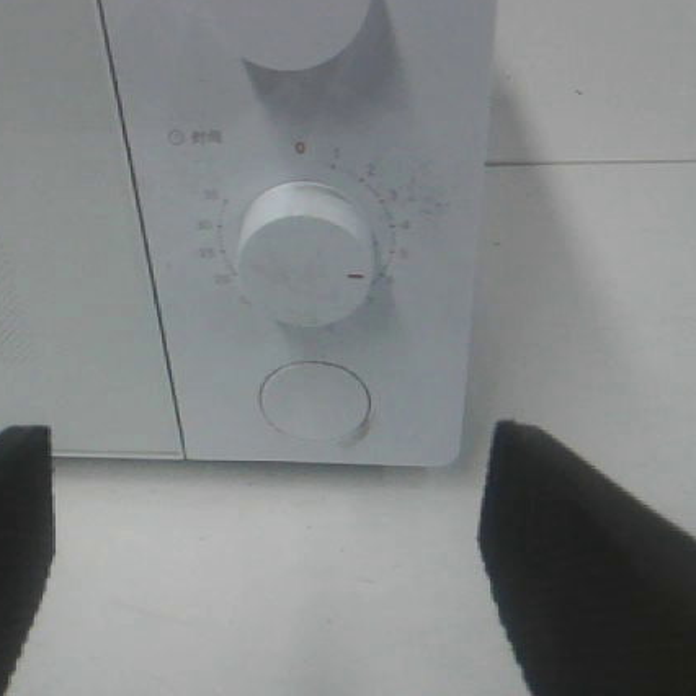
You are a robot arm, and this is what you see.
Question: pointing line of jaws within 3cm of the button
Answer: No

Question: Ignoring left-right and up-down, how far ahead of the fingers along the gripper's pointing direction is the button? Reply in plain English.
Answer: The button is 13.3cm ahead.

